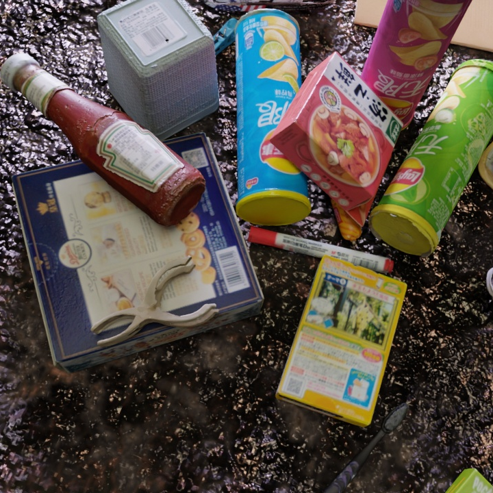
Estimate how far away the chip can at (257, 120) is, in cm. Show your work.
Edges: (273, 9), (272, 225)
Physical size across the line of sight ≈ 21.6 cm
Size in the image = √((273 - 272)² + (225 - 9)²) = 216 px
Focal length ≈ 630 px
Depth = focal length · physical size / size in the image = 630 · 21.6 / 216 = 63.0 cm
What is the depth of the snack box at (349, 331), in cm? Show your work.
Edges: (369, 270), (322, 412)
Physical size across the line of sight ≈ 13.9 cm
Size in the image = √((369 - 322)² + (412 - 270)²) = 150 px
Depth = focal length · physical size / size in the image = 630 · 13.9 / 150 = 58.4 cm
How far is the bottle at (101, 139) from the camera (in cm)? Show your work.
Edges: (7, 57), (193, 208)
Physical size across the line of sight ≈ 21.0 cm
Size in the image = √((193 - 7)² + (208 - 57)²) = 240 px
Depth = focal length · physical size / size in the image = 630 · 21.0 / 240 = 55.1 cm
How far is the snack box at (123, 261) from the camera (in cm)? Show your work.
Edges: (32, 277), (239, 226)
Physical size across the line of sight ≈ 19.5 cm
Size in the image = √((239 - 32)² + (277 - 226)²) = 213 px
Depth = focal length · physical size / size in the image = 630 · 19.5 / 213 = 57.7 cm
